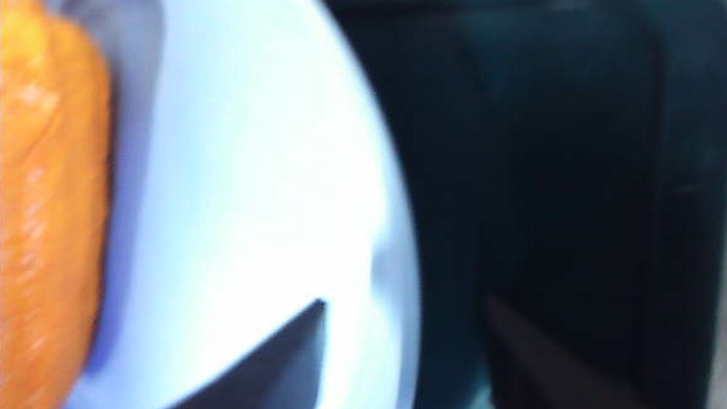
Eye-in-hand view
Aligning with the yellow-orange corn at (46, 206). Lateral correction? Vertical correction? Reply in plain English.
Adjust 9.9 cm left and 0.9 cm up.

Do you need to move left to be aligned with the black tray at (580, 132)? (Y/N)
N.

Determine whether the blue plate at (246, 169) is positioned to the right of the gripper in the frame. (Y/N)
N.

